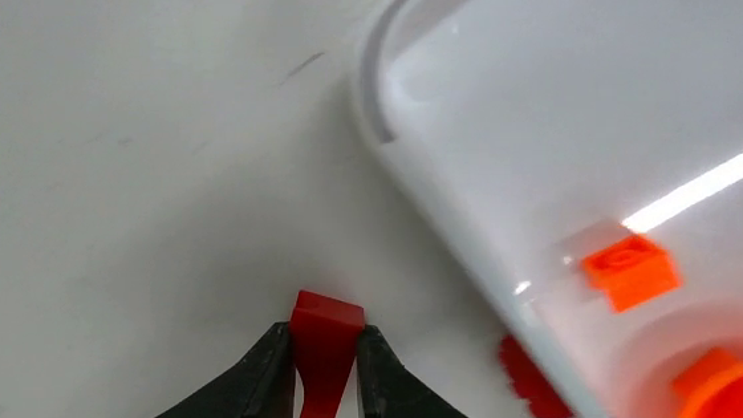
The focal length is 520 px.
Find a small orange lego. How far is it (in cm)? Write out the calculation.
Position in the image: (634, 271)
Edge pixels: (599, 288), (667, 254)
Size in pixels = √((667 - 599)² + (288 - 254)²) = 76 px
Physical size ≈ 1.7 cm
Distance = focal length × physical size / size in pixels = 520 × 1.7 / 76 = 11.6 cm
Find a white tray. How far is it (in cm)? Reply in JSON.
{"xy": [551, 98], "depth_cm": 12.2}
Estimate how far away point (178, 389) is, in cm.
16.4
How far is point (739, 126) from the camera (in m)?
0.120
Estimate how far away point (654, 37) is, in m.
0.116
